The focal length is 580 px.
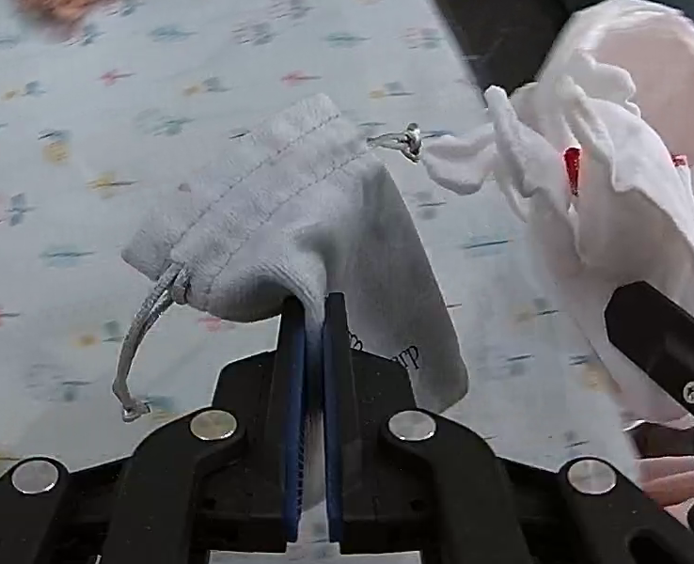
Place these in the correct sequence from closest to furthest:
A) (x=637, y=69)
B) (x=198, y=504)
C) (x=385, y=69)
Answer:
(x=198, y=504)
(x=385, y=69)
(x=637, y=69)

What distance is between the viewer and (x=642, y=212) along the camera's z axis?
12.2cm

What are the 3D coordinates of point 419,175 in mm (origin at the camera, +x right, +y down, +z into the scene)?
(37, -52, 283)

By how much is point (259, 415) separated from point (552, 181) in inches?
3.48

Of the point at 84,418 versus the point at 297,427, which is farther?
the point at 84,418

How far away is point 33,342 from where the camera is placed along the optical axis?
0.728ft

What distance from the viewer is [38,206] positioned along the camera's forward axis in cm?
24.0

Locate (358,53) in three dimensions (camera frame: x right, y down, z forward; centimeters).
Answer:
(0.7, -12.5, 30.1)

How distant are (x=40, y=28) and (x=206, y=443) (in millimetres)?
291

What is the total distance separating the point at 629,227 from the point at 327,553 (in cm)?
17.2

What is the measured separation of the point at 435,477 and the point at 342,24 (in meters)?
0.29

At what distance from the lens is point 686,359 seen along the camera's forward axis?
11.6 cm

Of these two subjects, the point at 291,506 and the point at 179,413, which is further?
the point at 179,413

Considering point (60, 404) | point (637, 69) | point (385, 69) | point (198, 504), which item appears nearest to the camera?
point (198, 504)

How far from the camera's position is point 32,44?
10.41 inches

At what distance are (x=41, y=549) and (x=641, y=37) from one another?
0.41 metres

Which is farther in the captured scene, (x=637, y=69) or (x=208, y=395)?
(x=637, y=69)

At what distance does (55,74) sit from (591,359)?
31.0 cm

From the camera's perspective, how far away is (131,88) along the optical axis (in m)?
0.27

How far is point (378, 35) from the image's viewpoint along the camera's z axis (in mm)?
308

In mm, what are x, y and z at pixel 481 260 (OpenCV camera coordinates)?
(64, -9, 275)

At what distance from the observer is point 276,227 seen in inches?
4.77

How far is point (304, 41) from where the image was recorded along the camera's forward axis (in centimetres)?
29.7
